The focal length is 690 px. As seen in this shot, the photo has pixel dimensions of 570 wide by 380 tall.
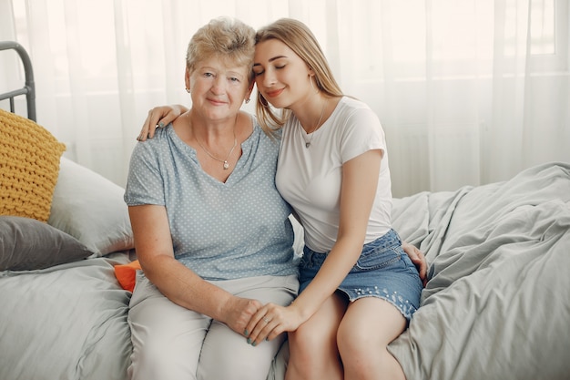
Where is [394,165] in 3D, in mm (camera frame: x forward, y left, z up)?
(3303, -528, 118)

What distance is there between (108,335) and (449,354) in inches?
32.9

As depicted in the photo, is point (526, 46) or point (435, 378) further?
point (526, 46)

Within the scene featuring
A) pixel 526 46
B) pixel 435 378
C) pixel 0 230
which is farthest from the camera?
pixel 526 46

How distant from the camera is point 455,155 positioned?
10.7 ft

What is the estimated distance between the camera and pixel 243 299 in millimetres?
1672

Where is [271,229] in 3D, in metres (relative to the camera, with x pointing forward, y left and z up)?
(1.90, 0.04, -0.11)

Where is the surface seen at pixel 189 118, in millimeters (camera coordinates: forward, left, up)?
(1959, 271, 205)

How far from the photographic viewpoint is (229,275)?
1.84 metres

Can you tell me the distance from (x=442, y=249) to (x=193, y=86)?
0.90 meters

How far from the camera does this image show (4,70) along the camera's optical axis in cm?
336

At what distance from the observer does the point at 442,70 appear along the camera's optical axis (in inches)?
124

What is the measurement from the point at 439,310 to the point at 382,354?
0.19 m

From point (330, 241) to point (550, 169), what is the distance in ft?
3.03

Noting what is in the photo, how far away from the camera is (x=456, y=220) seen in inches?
90.5

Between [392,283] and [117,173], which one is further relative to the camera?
[117,173]

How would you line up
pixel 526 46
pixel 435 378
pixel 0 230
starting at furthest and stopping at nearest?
pixel 526 46
pixel 0 230
pixel 435 378

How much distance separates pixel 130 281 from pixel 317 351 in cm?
73

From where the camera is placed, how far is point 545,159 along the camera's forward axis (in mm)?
3170

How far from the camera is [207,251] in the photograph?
1.86 metres

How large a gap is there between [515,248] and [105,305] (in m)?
1.10

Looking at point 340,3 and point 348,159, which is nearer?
point 348,159

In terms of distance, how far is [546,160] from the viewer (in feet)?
10.4
